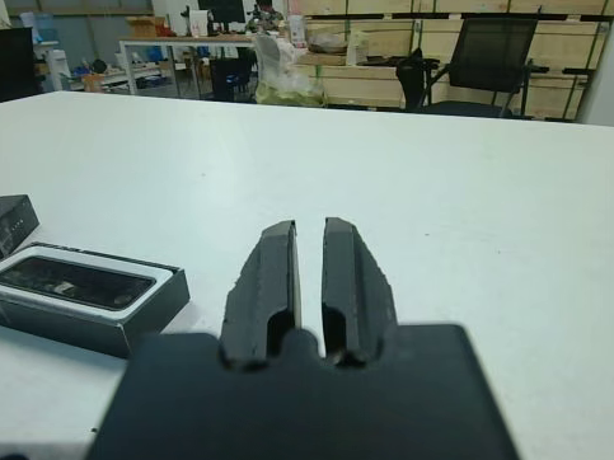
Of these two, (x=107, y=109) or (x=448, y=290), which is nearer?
(x=448, y=290)

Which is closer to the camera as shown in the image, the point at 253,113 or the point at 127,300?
the point at 127,300

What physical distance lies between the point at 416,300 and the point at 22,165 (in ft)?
1.523

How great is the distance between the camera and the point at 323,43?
259.4cm

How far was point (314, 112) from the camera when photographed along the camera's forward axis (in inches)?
26.47

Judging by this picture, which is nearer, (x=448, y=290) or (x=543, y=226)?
(x=448, y=290)

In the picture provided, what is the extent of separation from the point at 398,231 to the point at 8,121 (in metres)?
0.708

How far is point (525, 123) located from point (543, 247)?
38.5cm

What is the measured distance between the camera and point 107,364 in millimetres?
174

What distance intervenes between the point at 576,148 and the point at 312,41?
248.5 cm

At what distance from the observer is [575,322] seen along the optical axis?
0.192 metres

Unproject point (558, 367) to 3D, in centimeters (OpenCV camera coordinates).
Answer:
(11.3, 6.2, 16.6)

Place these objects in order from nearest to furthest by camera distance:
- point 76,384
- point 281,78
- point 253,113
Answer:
point 76,384
point 253,113
point 281,78

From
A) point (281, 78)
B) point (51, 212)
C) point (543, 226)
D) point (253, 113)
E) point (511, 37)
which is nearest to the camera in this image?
point (543, 226)

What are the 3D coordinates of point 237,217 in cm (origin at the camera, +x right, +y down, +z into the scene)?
(-5.7, -1.0, 30.7)

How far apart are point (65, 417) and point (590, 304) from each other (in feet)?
0.857

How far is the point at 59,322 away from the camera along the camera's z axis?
18.0 centimetres

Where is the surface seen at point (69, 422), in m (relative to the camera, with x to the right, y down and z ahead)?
(-0.095, 0.077, 0.147)

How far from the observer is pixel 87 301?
18.2 centimetres

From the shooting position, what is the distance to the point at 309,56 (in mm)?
2567

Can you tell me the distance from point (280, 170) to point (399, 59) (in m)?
2.358

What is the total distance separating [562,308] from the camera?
20.2 centimetres

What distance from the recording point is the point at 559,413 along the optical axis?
14.5cm
